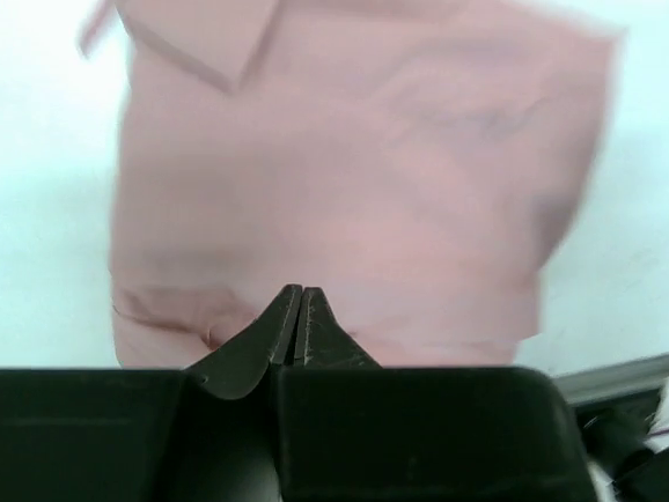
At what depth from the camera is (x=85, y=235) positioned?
11.60 inches

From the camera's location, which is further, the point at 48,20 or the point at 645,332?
the point at 645,332

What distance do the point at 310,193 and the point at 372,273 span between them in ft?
0.252

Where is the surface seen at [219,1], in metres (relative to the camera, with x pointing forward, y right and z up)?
(0.255, -0.066, 0.143)

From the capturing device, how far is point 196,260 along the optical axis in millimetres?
309

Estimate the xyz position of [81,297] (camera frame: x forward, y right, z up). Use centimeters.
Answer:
(31.1, -17.7, -3.3)

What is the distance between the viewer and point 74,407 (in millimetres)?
32

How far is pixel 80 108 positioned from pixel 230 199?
0.344ft

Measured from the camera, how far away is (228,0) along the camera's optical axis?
0.838 ft

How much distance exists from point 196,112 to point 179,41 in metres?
0.042

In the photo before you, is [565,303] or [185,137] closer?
[185,137]

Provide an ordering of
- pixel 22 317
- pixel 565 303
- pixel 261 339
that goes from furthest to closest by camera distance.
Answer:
pixel 565 303 > pixel 22 317 > pixel 261 339

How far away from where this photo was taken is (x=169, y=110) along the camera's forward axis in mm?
276

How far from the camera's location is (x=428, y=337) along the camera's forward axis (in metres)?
0.384

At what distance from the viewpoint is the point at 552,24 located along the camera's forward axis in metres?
0.332

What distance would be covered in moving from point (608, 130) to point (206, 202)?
1.112 feet

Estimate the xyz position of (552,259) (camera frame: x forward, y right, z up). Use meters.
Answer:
(0.433, 0.205, -0.008)

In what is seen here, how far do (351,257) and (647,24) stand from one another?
299 millimetres

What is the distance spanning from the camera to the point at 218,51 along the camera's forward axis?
26.6 cm

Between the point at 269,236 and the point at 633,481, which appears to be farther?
the point at 633,481

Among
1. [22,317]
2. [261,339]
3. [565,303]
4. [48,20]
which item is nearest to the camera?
[261,339]

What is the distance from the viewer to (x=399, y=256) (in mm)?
345

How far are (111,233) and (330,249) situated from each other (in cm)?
14.9
